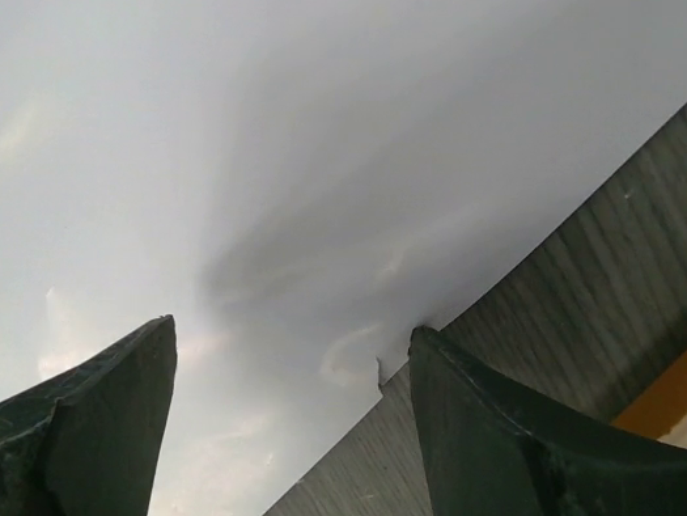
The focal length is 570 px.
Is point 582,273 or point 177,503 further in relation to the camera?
point 177,503

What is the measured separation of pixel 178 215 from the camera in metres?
0.159

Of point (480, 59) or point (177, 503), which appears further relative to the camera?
point (177, 503)

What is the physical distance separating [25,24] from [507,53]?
0.127m

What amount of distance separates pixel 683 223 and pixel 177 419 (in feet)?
0.513

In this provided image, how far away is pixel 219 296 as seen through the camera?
0.165 metres

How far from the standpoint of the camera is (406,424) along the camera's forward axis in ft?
0.538

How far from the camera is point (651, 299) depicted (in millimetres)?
135

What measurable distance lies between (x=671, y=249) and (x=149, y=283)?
0.138 metres

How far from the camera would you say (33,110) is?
15.9cm

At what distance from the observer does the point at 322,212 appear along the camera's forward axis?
148mm

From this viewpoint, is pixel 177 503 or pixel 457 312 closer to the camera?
pixel 457 312

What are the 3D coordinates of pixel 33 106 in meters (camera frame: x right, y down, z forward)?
(-0.091, -0.044, 0.159)

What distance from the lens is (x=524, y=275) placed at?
5.52 inches

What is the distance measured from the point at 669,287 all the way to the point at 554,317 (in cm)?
2.5

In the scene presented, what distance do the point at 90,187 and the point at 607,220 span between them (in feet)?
0.455

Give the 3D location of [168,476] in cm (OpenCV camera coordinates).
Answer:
(-6.4, 7.9, 19.9)

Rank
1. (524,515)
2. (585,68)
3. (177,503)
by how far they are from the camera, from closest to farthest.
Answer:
1. (524,515)
2. (585,68)
3. (177,503)

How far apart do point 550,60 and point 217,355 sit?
0.120 metres

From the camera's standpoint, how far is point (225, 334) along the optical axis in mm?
170

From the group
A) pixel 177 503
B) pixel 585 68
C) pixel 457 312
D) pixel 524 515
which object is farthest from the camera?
pixel 177 503

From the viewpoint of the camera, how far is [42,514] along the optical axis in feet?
0.232

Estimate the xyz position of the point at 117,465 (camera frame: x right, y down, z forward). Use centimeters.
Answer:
(-4.2, 3.8, 10.0)
